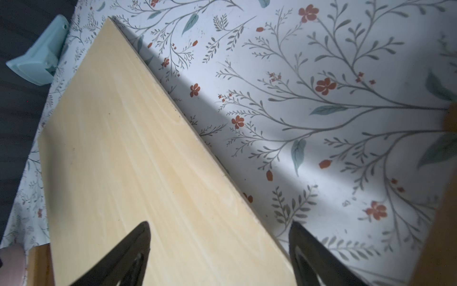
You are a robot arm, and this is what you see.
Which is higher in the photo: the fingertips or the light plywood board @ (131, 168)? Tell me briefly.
The light plywood board @ (131, 168) is higher in the photo.

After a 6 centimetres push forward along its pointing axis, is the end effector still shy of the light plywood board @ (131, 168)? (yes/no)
Yes

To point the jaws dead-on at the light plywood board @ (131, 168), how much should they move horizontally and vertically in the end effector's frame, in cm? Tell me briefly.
Go 11.4 centimetres to the left and 3.0 centimetres down.

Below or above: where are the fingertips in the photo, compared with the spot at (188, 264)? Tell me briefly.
In the photo, the fingertips are above the spot at (188, 264).

